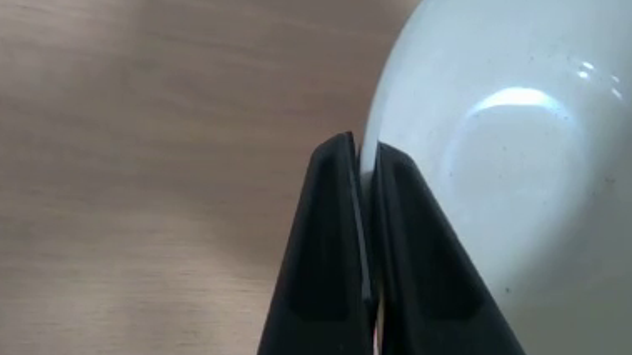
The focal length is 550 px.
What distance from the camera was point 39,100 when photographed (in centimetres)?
15.6

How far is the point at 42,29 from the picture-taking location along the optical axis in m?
0.162

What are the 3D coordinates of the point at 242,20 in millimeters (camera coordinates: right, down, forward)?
(-25, -54, 190)

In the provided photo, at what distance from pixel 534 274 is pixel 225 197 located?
0.328ft

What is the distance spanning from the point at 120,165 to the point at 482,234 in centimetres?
11.1

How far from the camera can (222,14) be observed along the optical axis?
0.614 ft

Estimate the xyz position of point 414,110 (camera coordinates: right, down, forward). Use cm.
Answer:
(2.7, -1.8, 14.9)

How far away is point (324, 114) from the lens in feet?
0.636

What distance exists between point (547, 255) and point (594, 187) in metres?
0.027

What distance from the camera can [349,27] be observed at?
8.15 inches

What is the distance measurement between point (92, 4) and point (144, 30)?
0.017m

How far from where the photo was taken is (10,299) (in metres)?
0.145

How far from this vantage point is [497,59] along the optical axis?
0.157 meters

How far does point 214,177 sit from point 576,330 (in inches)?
4.72

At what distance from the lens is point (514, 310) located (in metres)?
0.167

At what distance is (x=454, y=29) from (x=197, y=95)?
0.083 meters

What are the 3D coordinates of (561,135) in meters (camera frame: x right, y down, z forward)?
(0.077, -0.013, 0.171)

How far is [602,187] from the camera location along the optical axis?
172mm
